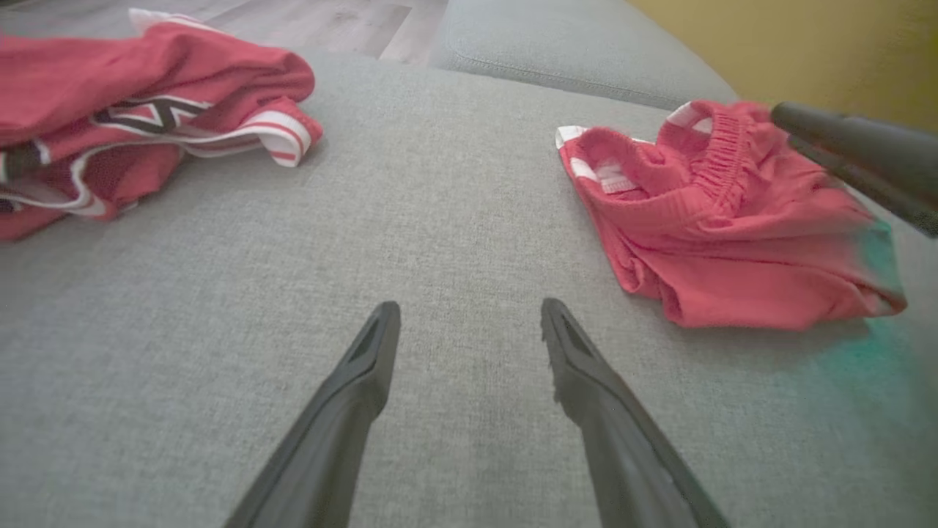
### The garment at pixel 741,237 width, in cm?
12.1 centimeters.

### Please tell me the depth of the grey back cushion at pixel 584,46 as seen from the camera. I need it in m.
0.572 meters.

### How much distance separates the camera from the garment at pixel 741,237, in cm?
15.8 centimeters.

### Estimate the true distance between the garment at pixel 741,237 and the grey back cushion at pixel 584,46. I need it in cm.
55.2 centimeters.

